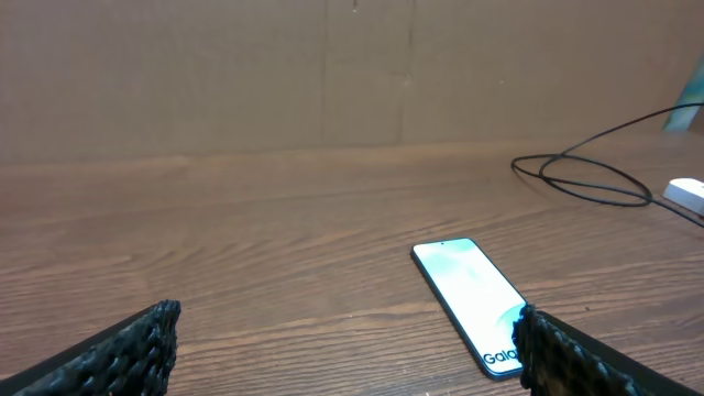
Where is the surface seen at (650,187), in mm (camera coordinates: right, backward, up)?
(476, -566, 18)

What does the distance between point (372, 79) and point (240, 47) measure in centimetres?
21.5

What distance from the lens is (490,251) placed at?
1.317 feet

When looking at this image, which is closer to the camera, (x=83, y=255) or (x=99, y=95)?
(x=83, y=255)

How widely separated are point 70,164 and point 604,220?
2.499 ft

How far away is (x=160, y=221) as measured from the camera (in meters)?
0.415

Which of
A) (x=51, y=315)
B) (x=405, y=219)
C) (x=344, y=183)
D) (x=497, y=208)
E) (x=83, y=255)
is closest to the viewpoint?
(x=51, y=315)

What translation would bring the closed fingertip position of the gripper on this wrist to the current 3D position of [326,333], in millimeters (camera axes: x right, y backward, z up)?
(-21, -199, -78)

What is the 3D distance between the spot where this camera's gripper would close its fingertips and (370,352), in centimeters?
20.6

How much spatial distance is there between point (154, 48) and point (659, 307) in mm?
675

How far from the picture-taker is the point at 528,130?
74.0 cm

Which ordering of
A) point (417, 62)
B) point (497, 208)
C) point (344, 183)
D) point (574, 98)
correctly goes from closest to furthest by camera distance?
point (497, 208) → point (344, 183) → point (417, 62) → point (574, 98)

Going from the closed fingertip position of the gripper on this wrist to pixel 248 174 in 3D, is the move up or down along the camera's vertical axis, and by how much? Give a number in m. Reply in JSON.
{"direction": "up", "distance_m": 0.070}

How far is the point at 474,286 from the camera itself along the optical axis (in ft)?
1.120

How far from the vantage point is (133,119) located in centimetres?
53.5

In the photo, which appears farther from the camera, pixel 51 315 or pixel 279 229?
pixel 279 229

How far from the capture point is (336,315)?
311mm

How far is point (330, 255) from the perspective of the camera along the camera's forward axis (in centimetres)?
38.0

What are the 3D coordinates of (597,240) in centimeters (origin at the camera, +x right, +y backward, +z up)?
(29.9, -43.3, -5.1)

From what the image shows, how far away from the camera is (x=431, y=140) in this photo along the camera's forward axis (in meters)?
0.690

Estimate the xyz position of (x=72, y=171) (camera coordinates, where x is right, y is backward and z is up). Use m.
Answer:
(-0.403, -0.507, 0.040)

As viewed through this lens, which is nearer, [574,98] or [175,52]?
[175,52]

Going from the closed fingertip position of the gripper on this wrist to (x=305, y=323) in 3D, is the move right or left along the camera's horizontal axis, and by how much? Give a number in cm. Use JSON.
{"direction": "left", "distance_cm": 3.9}

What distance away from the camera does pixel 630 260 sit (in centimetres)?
40.2

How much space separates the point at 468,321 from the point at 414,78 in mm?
448

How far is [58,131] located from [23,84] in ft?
0.228

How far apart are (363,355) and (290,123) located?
1.395 ft
